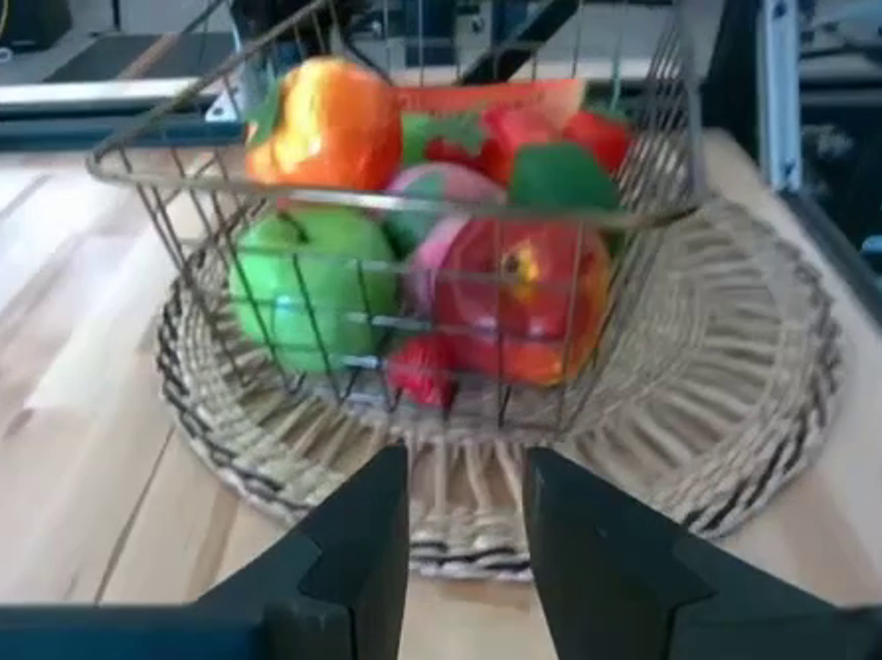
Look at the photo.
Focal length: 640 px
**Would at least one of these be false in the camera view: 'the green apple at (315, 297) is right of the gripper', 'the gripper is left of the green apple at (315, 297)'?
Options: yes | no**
yes

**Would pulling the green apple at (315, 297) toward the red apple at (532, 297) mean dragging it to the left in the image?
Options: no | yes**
no

